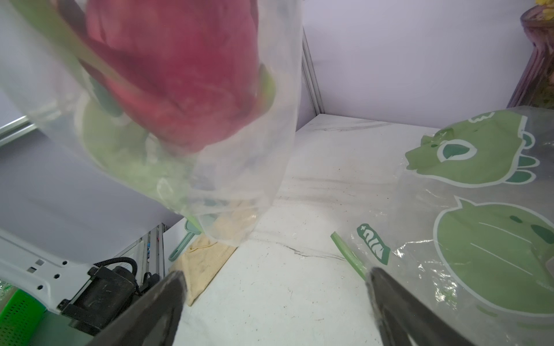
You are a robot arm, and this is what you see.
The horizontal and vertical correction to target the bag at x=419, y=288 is 16.0 centimetres right and 11.7 centimetres down.
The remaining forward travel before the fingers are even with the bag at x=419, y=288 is 7.5 centimetres.
